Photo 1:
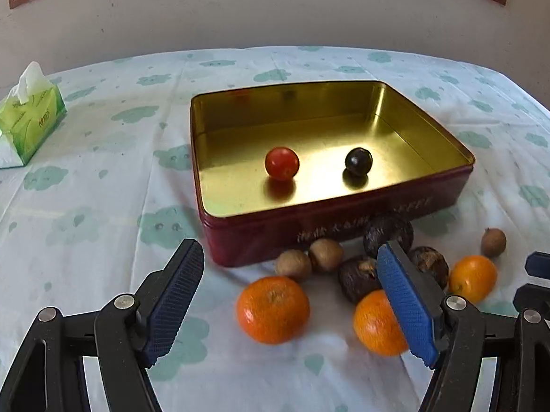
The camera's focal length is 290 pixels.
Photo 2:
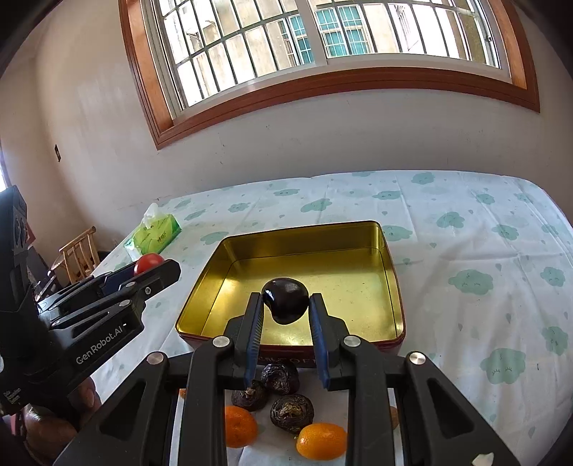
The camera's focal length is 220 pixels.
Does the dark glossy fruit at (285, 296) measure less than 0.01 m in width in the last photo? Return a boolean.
False
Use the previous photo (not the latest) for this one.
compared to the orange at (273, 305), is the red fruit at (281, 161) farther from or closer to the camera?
farther
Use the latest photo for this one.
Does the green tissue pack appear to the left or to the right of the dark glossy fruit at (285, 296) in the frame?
left
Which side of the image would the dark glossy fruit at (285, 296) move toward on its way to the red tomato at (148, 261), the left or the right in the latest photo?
left
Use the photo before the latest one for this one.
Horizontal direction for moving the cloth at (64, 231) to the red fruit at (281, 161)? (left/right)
right
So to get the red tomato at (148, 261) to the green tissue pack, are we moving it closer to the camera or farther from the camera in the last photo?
farther
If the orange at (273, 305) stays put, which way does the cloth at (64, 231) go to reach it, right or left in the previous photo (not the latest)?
right
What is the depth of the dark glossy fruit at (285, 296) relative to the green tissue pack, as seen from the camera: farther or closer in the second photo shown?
closer
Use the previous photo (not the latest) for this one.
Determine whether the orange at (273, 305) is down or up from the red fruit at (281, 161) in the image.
down
